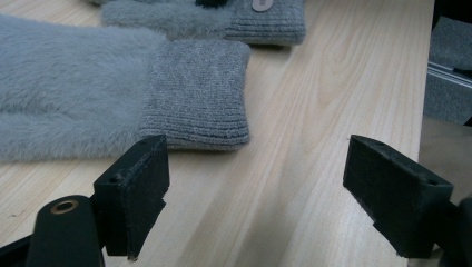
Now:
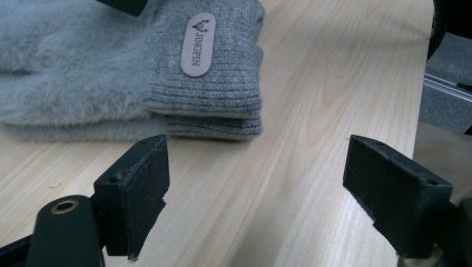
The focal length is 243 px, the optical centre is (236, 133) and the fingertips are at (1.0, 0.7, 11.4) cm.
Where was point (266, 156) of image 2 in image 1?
[257, 166]
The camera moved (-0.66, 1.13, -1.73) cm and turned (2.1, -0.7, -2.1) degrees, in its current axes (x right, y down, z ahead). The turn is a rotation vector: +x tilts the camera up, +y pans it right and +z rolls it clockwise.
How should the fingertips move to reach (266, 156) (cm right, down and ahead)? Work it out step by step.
Match in image 1: (257, 166)
Lens distortion: small
Corrected for the turn = (257, 166) rotated by (-2.1, 0.7, 2.1) degrees = (259, 176)
Disparity in y = 176 - 156 = 20 px
Pixels from centre = 176 - 133 = 43 px
Depth = (focal length × move down - pixels from centre × move ahead) / disparity = (243 × 1.13 - 43 × (-1.73)) / 20 = (274.59 - (-74.39)) / 20 = 348.98 / 20 = 17.4 cm
Right of the camera = (x - centre x) × depth / focal length = (266 - 236) × 17.4 / 243 = 2.1 cm
Down from the camera = (y - centre y) × depth / focal length = (156 - 133) × 17.4 / 243 = 1.6 cm
Offset = (right, down, depth) - fingertips = (2.1, 1.6, 17.4) - (1.0, 0.7, 11.4) = (1.1, 0.9, 6.0) cm
Would closing now pinch that exact spot? no
